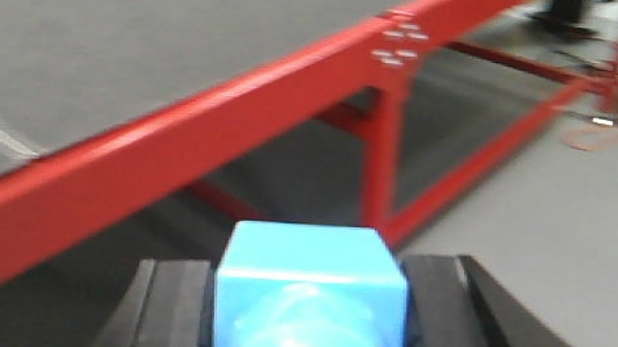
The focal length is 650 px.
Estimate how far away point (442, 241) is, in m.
1.815
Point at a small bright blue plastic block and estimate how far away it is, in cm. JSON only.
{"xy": [310, 296], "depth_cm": 10.4}
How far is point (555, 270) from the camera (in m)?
1.716
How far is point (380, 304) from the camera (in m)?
0.106
